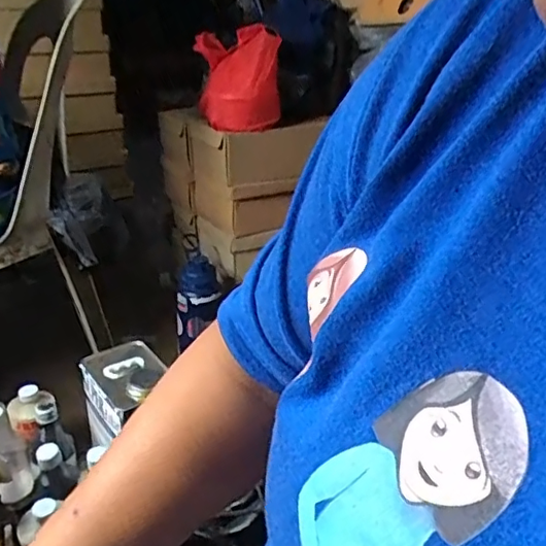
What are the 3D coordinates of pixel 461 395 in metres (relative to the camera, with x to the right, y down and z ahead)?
(0.057, 0.037, 0.177)

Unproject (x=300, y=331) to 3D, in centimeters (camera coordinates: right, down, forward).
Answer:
(1.4, 3.1, 30.8)

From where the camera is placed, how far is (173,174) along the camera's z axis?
1.298 m

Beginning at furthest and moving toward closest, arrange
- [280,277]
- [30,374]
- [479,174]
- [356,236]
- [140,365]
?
[30,374] > [140,365] > [280,277] > [356,236] > [479,174]

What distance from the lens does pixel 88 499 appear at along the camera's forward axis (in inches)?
12.99

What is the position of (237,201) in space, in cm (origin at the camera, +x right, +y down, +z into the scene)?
(-6.9, -13.9, 113.1)

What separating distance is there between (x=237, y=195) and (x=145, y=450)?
832 mm

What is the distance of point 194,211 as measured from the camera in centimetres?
129.7

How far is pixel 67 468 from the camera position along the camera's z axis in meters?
0.840

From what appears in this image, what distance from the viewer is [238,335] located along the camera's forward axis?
0.357 m

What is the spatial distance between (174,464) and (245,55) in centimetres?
89.9

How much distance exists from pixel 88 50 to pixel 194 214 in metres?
0.711

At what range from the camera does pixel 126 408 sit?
0.826 m

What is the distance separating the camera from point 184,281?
42.46 inches

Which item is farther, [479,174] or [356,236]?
[356,236]

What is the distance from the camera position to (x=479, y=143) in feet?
0.632

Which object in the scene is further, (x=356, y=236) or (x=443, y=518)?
(x=356, y=236)

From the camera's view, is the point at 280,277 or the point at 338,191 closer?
the point at 338,191

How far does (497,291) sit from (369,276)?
46 mm

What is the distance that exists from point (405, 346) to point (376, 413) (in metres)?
0.024

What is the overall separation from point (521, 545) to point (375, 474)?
0.045 m

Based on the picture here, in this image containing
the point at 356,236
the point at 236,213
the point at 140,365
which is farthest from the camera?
the point at 236,213

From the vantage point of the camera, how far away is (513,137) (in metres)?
0.185
